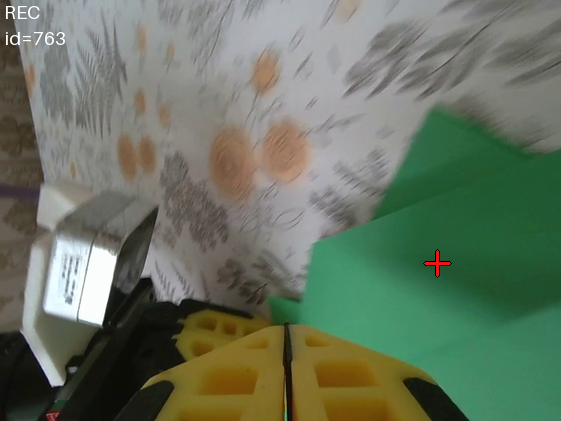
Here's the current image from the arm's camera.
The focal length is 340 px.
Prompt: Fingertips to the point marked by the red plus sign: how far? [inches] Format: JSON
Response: {"estimate_in": 2.2}

